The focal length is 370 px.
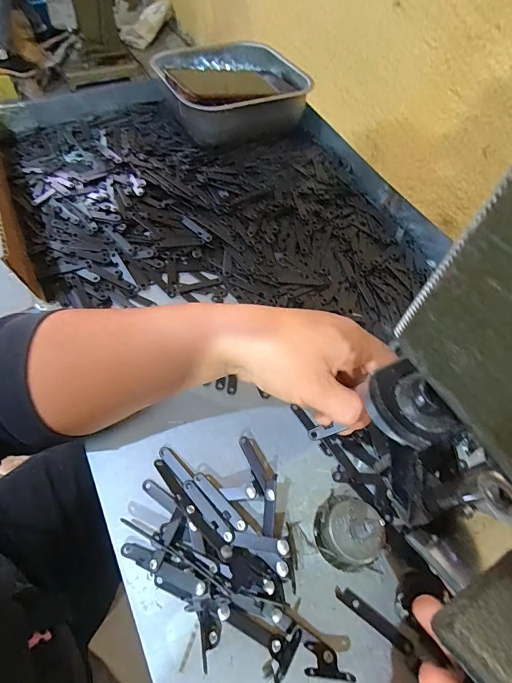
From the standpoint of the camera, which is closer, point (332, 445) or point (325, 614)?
point (325, 614)

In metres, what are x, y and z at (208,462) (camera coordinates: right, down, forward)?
(-0.037, 0.094, 0.289)

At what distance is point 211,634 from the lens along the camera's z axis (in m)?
0.229

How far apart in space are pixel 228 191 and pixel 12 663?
456 mm

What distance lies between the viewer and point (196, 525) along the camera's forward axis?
10.05 inches

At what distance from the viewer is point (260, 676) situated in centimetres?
22.4

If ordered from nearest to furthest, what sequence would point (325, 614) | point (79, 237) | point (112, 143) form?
point (325, 614), point (79, 237), point (112, 143)

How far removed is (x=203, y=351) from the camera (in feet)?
0.759

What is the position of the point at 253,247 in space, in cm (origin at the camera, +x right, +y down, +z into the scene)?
(-0.3, -10.1, 40.1)

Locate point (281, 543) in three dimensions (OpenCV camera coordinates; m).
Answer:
(0.017, 0.134, 0.248)

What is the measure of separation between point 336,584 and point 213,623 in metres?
0.084

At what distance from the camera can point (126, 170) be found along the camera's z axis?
17.68 inches

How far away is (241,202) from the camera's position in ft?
1.393

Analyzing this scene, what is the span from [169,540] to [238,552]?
0.048m

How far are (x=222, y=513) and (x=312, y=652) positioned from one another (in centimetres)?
9.7

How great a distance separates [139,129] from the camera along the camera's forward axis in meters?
0.505

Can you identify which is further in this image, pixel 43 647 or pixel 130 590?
pixel 43 647

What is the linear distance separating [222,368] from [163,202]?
0.870 ft

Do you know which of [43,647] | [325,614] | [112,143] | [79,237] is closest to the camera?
[325,614]

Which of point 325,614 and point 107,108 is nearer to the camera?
point 325,614

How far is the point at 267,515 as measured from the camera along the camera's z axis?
0.857ft

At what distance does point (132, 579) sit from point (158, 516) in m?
0.040

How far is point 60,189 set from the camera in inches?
16.82
